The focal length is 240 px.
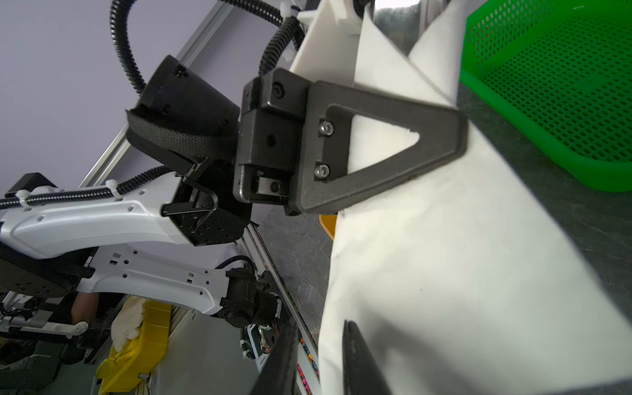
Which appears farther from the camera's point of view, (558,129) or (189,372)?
(189,372)

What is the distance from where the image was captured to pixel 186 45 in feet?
1.72

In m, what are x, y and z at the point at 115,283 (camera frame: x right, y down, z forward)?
(-0.270, 0.108, 0.331)

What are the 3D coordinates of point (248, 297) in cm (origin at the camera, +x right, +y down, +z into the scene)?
(-12.2, 17.0, 44.7)

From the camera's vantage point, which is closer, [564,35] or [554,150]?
[554,150]

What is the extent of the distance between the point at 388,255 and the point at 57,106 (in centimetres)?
69.0

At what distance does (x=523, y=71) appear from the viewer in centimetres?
42.2

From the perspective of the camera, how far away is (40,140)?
495mm

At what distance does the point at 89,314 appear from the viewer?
958 millimetres

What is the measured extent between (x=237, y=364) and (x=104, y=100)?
23.42 inches

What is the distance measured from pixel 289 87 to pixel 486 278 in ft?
0.37

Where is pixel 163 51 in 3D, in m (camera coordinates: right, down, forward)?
(-0.324, -0.292, 0.521)

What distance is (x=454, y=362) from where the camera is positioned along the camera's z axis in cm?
7.7

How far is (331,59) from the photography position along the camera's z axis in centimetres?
15.1

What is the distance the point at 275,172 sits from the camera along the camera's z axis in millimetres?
140

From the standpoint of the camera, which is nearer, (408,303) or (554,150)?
(408,303)

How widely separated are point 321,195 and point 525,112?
1.470 feet

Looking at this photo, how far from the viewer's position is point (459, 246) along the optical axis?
8.1cm

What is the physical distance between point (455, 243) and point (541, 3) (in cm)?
57.8

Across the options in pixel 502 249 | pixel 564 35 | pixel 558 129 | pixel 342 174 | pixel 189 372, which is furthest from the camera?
pixel 189 372

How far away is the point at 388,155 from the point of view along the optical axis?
0.11m

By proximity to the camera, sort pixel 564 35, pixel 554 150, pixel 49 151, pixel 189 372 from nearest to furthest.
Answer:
pixel 554 150, pixel 564 35, pixel 49 151, pixel 189 372

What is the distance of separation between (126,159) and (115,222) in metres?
0.40
